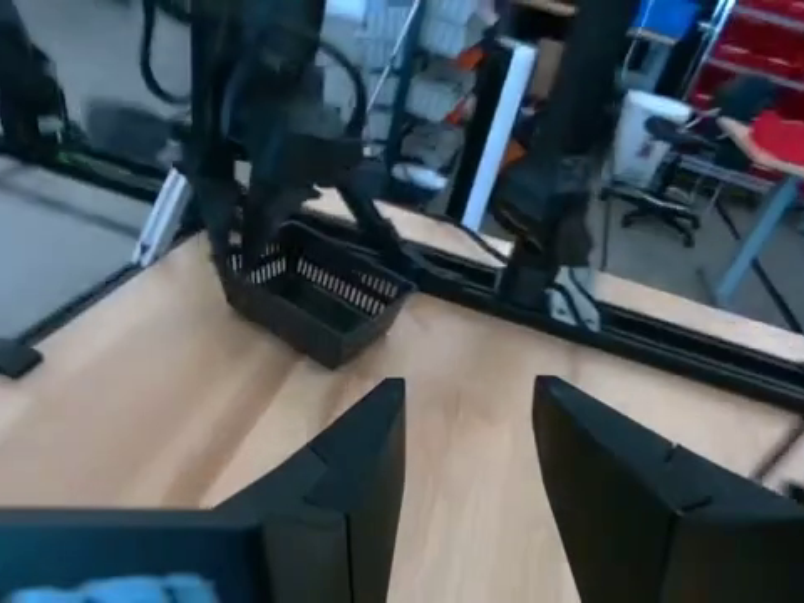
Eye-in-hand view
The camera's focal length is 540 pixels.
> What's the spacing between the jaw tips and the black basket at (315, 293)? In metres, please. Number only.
0.437
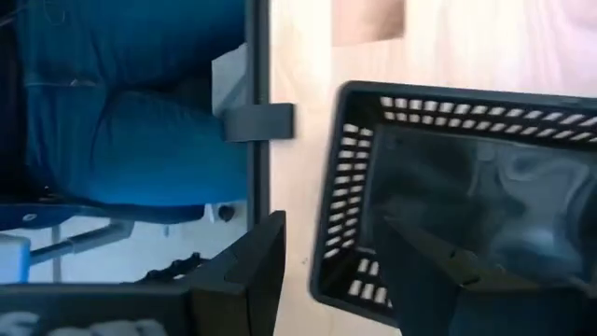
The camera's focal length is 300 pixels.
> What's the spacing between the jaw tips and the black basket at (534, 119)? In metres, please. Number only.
0.108
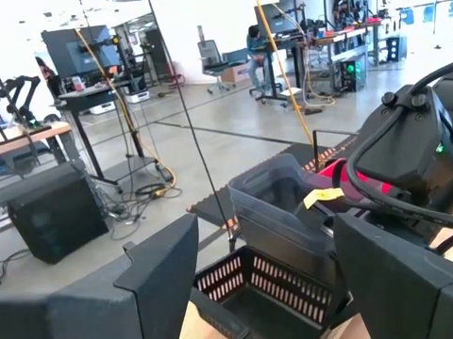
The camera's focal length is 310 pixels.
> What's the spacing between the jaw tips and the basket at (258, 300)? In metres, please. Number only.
0.375
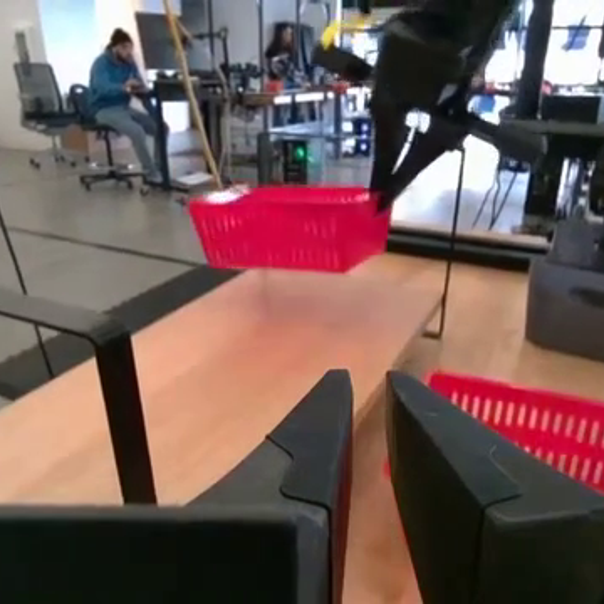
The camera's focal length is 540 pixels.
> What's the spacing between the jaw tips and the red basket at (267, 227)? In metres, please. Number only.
0.347
